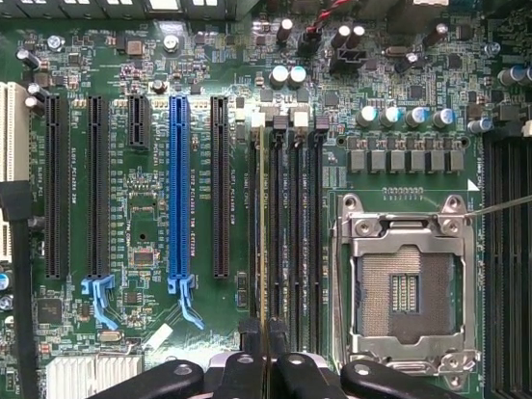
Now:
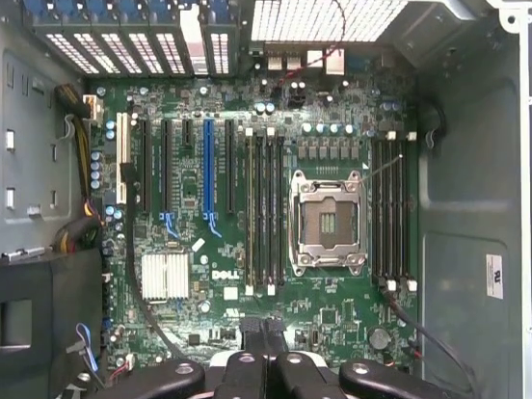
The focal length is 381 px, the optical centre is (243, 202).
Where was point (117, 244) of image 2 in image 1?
[4, 335]
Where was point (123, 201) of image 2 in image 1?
[8, 258]
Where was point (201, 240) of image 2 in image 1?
[167, 328]
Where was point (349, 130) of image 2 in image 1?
[447, 118]
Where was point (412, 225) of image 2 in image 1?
out of view
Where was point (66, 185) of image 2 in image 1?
out of view
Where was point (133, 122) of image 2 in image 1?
[30, 102]
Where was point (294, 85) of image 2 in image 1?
[344, 31]
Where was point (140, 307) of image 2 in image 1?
out of view
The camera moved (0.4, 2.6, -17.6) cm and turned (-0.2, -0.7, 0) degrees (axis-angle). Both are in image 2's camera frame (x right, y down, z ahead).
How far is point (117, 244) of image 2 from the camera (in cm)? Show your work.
Match in image 1: (4, 335)
Lens distortion: small
With the camera's turn undone = (4, 335) rotated by (0.2, 0.7, 0) degrees = (11, 333)
Parallax in x = 11 - 117 = -106 px
Pixels from centre = 11 - 243 = -232 px
Depth = (focal length * move right - pixels from centre * move ahead) / parallax = (381 * 0.4 - (-232) * (-17.6)) / (-106) = (152.4 - 4083.2) / (-106) = -3930.8 / (-106) = 37.1 cm
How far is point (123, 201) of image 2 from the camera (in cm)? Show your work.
Match in image 1: (8, 258)
Lens distortion: small
With the camera's turn undone = (8, 258) rotated by (0.2, 0.7, 0) degrees = (14, 256)
Parallax in x = 14 - 123 = -109 px
Pixels from centre = 14 - 243 = -229 px
Depth = (focal length * move right - pixels from centre * move ahead) / parallax = (381 * 0.4 - (-229) * (-17.6)) / (-109) = (152.4 - 4030.4) / (-109) = -3878 / (-109) = 35.6 cm
